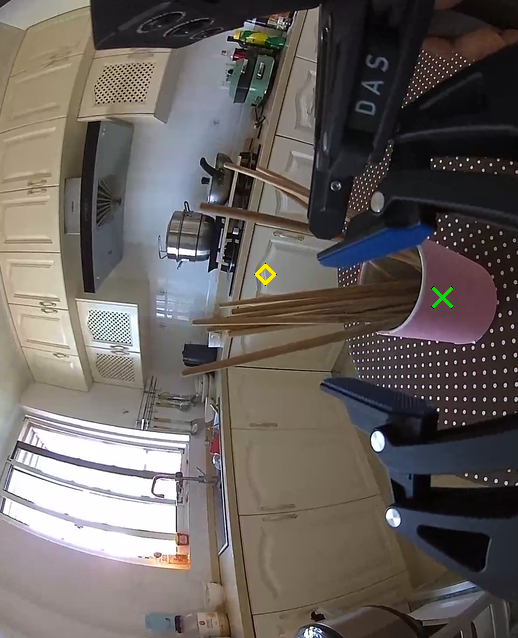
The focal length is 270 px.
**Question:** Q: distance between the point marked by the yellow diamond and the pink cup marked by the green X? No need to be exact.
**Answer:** 1.2 metres

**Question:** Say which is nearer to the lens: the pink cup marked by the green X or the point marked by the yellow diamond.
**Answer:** the pink cup marked by the green X

